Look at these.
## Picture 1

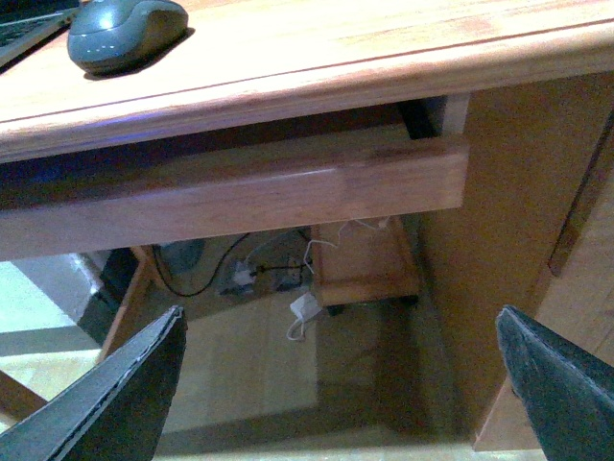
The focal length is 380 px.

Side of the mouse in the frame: left.
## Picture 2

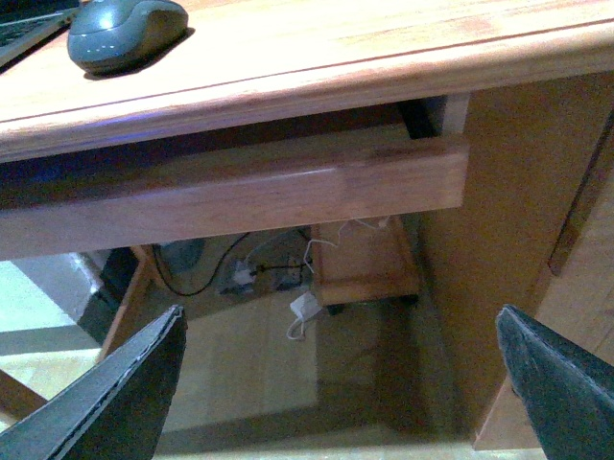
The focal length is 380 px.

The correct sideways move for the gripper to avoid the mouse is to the right.
